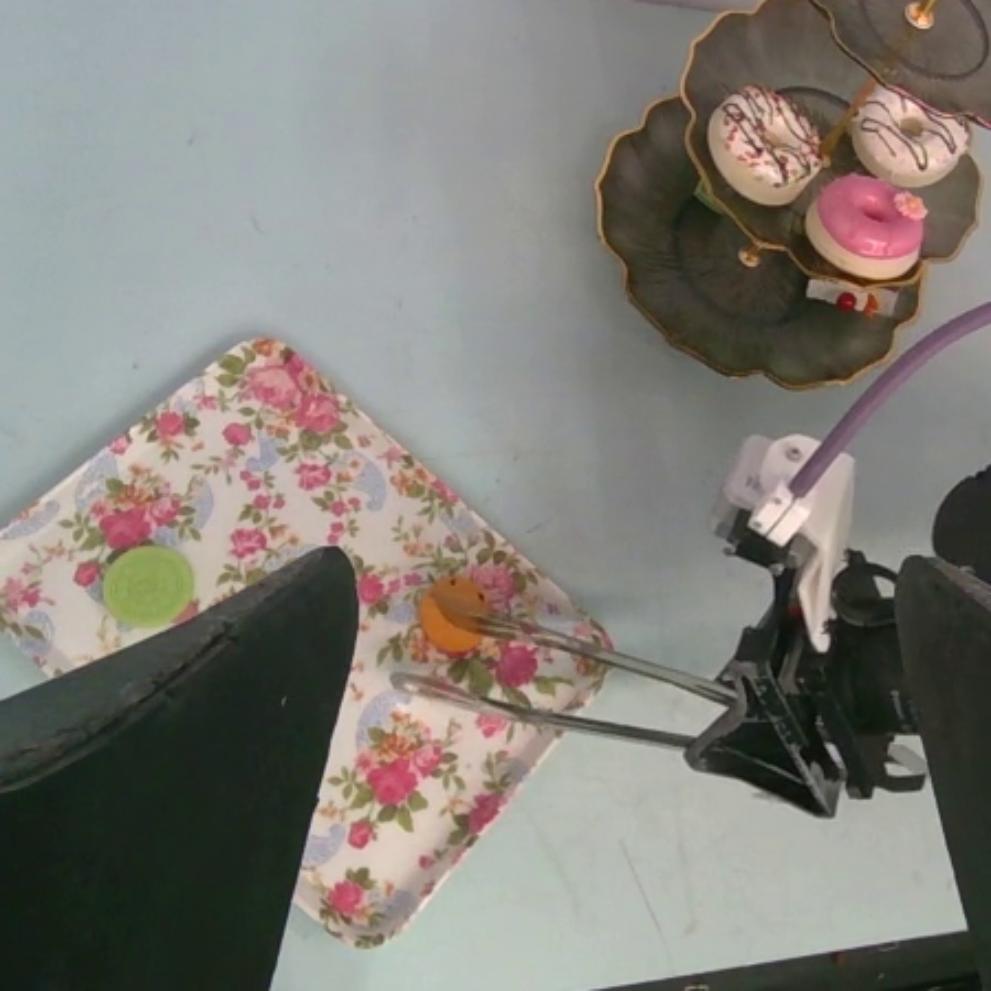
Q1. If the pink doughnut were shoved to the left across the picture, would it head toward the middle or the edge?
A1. the middle

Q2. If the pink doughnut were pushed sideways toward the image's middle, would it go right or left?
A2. left

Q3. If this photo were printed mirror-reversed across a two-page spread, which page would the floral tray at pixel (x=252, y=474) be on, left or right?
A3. right

